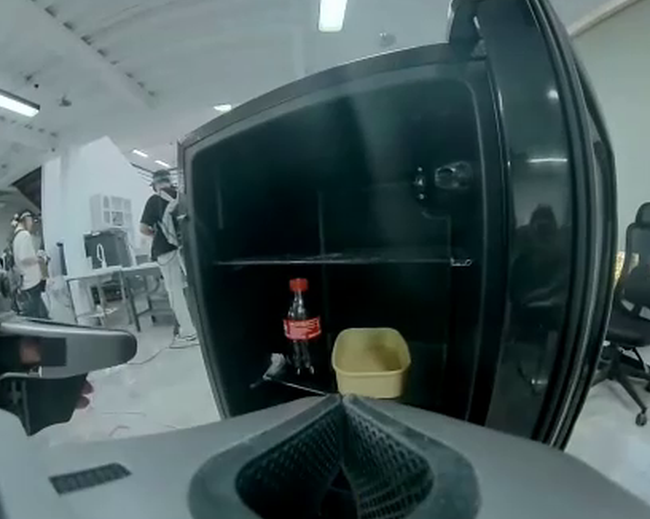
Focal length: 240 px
Work out how far the surface at (335, 413) is from the camera's viewpoint. Answer in inches.

Approximately 3.6 inches.

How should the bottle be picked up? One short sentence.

Grip it gently around the middle and keep it upright as you lift it.

closer to camera: the fridge door at (544, 215) or the surface at (156, 339)?

The fridge door at (544, 215) is nearer the lens.

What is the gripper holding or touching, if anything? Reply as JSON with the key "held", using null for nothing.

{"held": null}

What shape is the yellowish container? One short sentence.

It is a roughly rectangular open tub with rounded corners.

